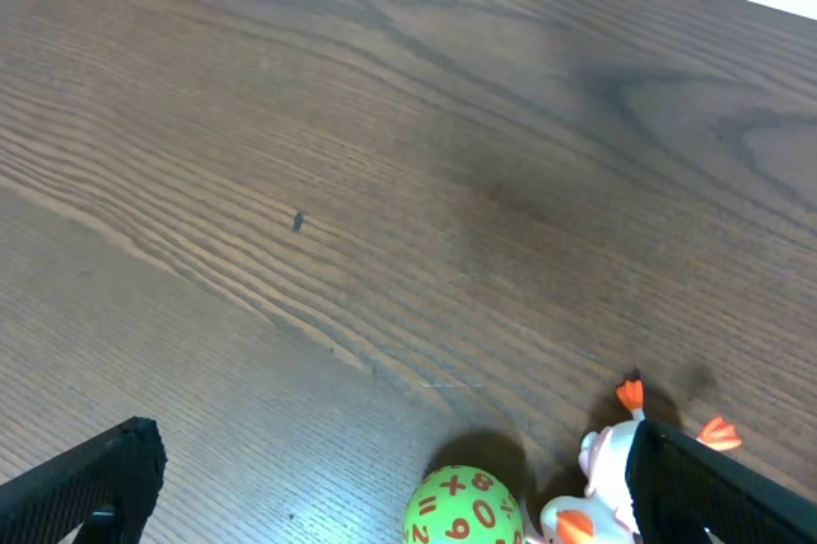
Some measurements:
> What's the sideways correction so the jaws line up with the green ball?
Best guess: 1.6 inches to the right.
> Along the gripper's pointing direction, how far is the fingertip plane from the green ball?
Around 4.0 inches forward.
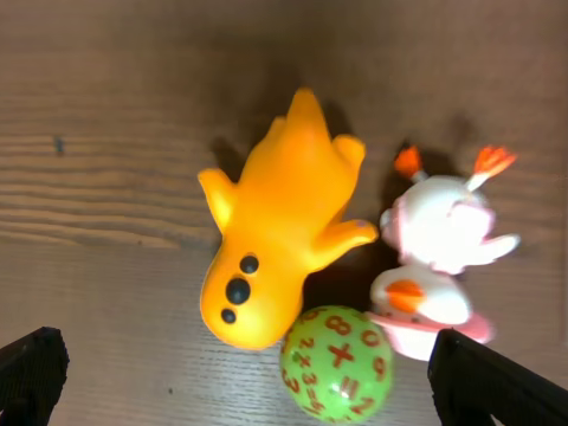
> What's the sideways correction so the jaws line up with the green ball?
Best guess: 2.0 inches to the right.
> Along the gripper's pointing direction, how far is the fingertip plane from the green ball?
Around 3.0 inches forward.
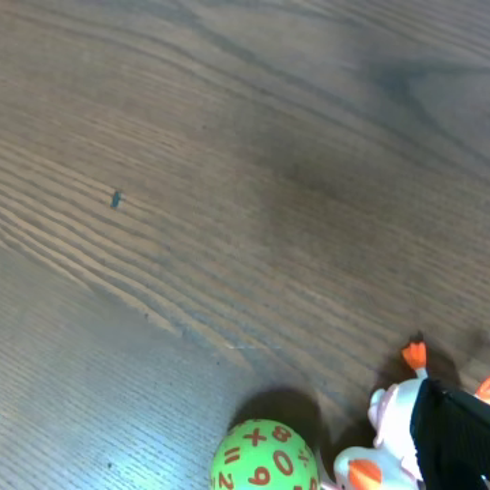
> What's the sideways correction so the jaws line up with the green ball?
Best guess: 1.6 inches to the right.
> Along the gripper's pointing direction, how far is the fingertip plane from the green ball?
Around 4.0 inches forward.
